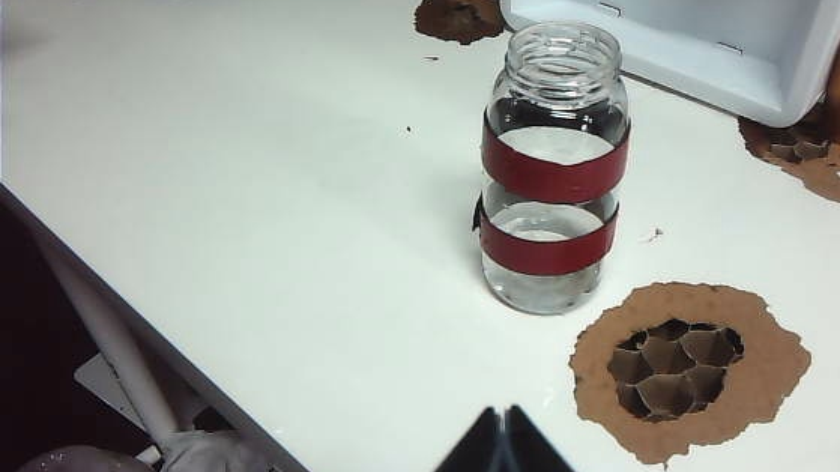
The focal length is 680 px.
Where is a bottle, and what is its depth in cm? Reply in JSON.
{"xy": [556, 118], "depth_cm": 26.9}
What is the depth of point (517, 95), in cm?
27.3
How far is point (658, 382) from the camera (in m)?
0.312
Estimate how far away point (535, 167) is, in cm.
27.8
